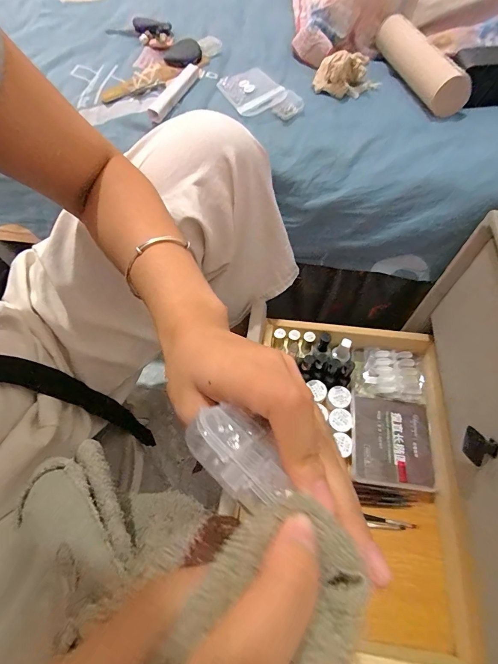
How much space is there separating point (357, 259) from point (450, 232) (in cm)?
12.1

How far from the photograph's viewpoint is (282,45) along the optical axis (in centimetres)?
56.2

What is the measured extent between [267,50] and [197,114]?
0.280m

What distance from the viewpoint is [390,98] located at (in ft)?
1.601

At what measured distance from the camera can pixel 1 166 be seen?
0.851 feet

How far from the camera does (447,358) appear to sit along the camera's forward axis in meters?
0.435

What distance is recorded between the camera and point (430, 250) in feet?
1.516

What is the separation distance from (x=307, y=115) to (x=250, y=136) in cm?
14.3

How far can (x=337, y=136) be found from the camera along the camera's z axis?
0.443m

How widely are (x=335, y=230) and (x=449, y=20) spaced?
0.402 meters

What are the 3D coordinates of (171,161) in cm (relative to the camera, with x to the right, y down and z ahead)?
(-8.0, -17.5, 34.9)

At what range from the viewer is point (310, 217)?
46.4 centimetres

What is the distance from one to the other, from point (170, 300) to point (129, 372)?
24.8 centimetres

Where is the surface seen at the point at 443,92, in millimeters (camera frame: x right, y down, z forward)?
(261, -322, 458)

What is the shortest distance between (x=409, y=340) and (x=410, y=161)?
0.243 metres

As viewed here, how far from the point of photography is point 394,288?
51.9 cm

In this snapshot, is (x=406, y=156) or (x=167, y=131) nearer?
(x=167, y=131)

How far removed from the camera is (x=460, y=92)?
0.440 metres

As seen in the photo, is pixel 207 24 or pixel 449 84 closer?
pixel 449 84

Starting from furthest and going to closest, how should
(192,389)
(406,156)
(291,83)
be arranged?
(291,83) > (406,156) > (192,389)

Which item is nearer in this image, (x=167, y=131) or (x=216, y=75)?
(x=167, y=131)

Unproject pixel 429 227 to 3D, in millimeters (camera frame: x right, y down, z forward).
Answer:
(234, -135, 440)

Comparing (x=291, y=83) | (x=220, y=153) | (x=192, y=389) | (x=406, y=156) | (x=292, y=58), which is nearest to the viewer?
(x=192, y=389)
